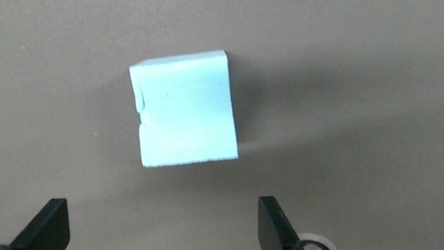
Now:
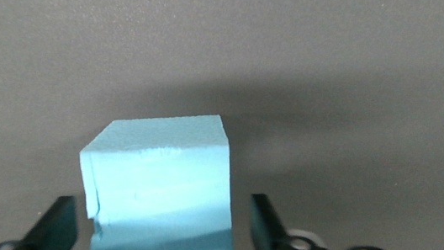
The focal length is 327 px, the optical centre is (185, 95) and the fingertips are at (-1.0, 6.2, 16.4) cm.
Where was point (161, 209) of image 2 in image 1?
[185, 102]
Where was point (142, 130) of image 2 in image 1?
[168, 59]
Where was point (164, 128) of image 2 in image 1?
[184, 58]
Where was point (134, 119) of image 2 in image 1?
[162, 57]
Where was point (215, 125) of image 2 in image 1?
[220, 52]
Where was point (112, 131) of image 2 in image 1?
[147, 61]
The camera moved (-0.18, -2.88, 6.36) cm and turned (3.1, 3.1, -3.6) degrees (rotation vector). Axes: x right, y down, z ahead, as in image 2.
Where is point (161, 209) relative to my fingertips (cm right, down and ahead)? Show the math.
Match in image 1: (185, 102)
Lens distortion: small
With the camera's turn undone = (185, 102) rotated by (-3.1, -3.1, 3.6) degrees = (166, 119)
Disparity in y = 119 − 209 = -90 px
Pixels from centre = 119 − 95 = 24 px
Depth = (focal length × move down − pixels from centre × move ahead) / disparity = (327 × (-2.88) − 24 × 6.36) / (-90) = (-941.76 − 152.64) / (-90) = -1094.4 / (-90) = 12.2 cm
Right of the camera = (x − centre x) × depth / focal length = (161 − 185) × 12.2 / 327 = -0.9 cm
Down from the camera = (y − centre y) × depth / focal length = (209 − 95) × 12.2 / 327 = 4.3 cm
Offset = (right, down, depth) − fingertips = (-0.9, 4.3, 12.2) − (-1.0, 6.2, 16.4) = (0.1, -1.9, -4.2) cm
Would closing now pinch that exact spot? no
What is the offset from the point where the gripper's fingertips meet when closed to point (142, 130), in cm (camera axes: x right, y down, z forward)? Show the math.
Match in image 1: (168, 59)
Lens distortion: small
With the camera's turn undone = (168, 59) rotated by (-3.1, -3.1, 3.6) degrees = (152, 75)
Disparity in y = 75 − 130 = -55 px
Pixels from centre = 75 − 95 = -20 px
Depth = (focal length × move down − pixels from centre × move ahead) / disparity = (327 × (-2.88) − (-20) × 6.36) / (-55) = (-941.76 − (-127.2)) / (-55) = -814.56 / (-55) = 14.8 cm
Right of the camera = (x − centre x) × depth / focal length = (142 − 185) × 14.8 / 327 = -1.9 cm
Down from the camera = (y − centre y) × depth / focal length = (130 − 95) × 14.8 / 327 = 1.6 cm
Offset = (right, down, depth) − fingertips = (-1.9, 1.6, 14.8) − (-1.0, 6.2, 16.4) = (-0.9, -4.6, -1.6) cm
Would closing now pinch that exact spot? no
